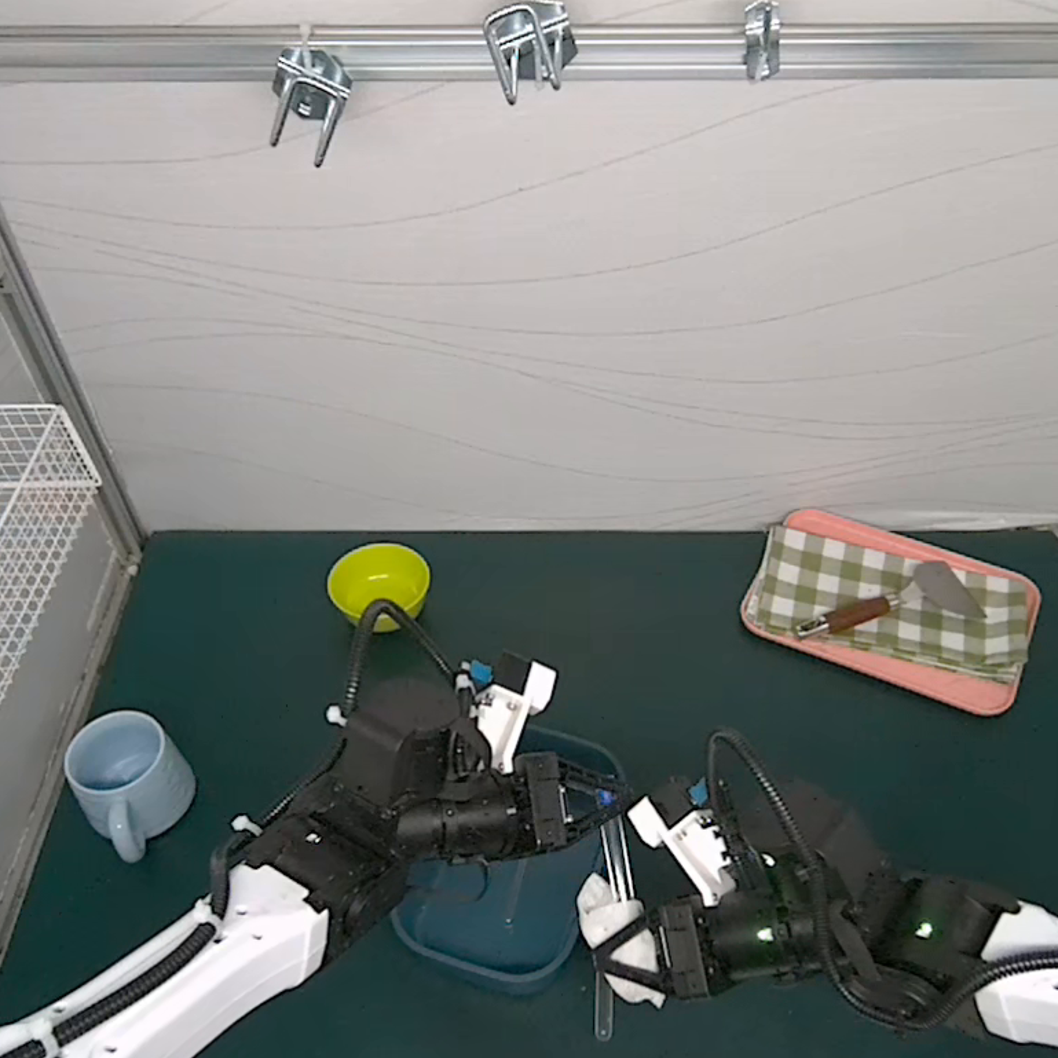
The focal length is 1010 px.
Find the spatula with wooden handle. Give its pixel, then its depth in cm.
(934, 582), 117.6 cm
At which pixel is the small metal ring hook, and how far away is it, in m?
(762, 54), 0.795 m
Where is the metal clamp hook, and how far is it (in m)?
(526, 43), 0.784 m
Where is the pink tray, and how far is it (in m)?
(958, 632), 1.142 m
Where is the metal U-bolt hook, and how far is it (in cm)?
(315, 83), 81.8 cm
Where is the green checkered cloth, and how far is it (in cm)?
(856, 585), 118.5 cm
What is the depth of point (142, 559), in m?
1.231
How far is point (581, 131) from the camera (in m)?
0.887
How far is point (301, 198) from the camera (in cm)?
94.3
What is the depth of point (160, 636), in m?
1.152
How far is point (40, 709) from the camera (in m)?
1.089
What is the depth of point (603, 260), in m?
0.995
